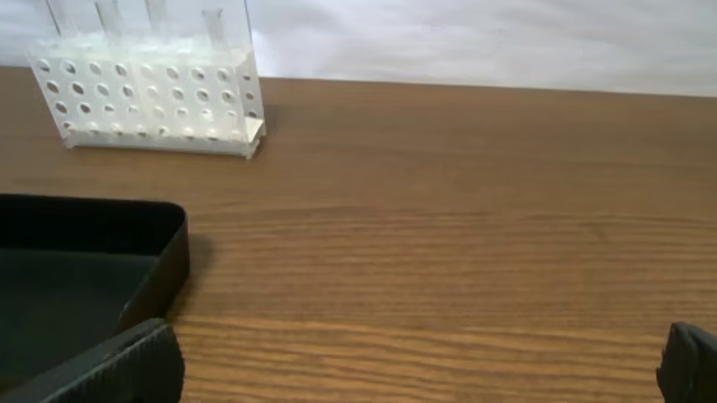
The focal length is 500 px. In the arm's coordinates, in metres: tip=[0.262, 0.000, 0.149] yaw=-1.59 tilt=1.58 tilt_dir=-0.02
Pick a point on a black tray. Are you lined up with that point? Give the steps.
Black tray: at (62, 268)
Where the gripper would land, going straight down: below the image
Gap right in the image ≈ -0.244 m
Gap up in the image ≈ 0.162 m
Image right, in the arm's axes = (cos(yaw), sin(yaw)) = (cos(-1.59), sin(-1.59)) = (-0.019, -1.000)
Image up, in the arm's axes = (-sin(yaw), cos(yaw)) = (1.000, -0.019)
Move = gap right · image right + gap up · image up = -0.244 · (-0.019, -1.000) + 0.162 · (1.000, -0.019) = (0.167, 0.241) m
New position = tip + move = (0.262, 0.000) + (0.167, 0.241) = (0.429, 0.241) m
Length of the move = √(0.167² + 0.241²) = 0.293 m
Lined up (within 0.02 m)? 0.293 ≥ 0.02, so no
